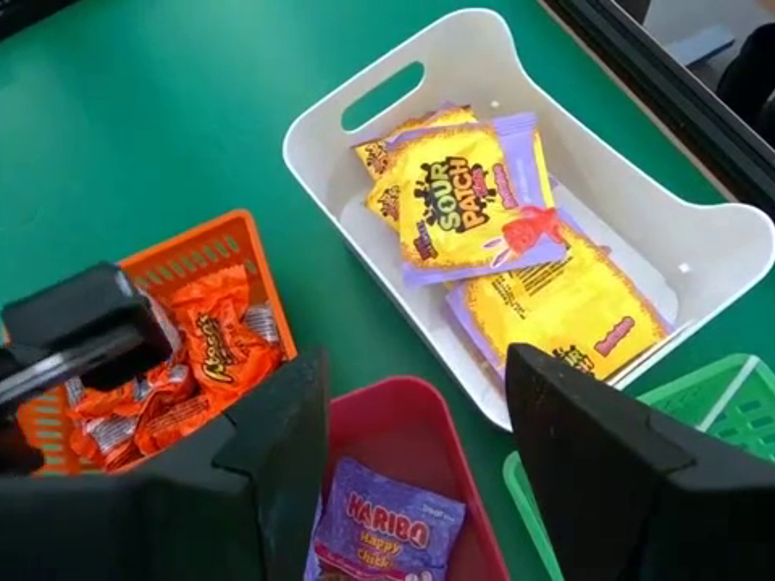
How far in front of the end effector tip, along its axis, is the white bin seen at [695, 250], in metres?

0.130 m

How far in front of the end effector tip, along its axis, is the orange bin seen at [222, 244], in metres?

0.191 m

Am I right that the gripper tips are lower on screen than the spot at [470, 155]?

yes

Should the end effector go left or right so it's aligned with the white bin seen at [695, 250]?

right

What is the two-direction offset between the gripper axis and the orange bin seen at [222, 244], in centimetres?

9.1 cm left, then 2.5 cm down

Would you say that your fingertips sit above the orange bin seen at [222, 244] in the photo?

no

